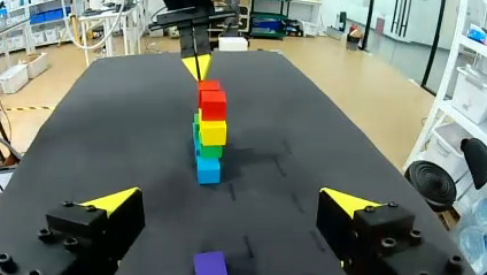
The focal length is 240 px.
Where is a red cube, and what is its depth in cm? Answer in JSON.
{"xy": [213, 98], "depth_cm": 30.7}
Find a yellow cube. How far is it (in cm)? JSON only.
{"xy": [213, 131], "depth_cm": 30.8}
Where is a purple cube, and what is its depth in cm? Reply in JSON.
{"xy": [210, 267], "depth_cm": 19.7}
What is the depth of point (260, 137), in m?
0.438
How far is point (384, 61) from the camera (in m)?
3.588
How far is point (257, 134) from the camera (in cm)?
44.6
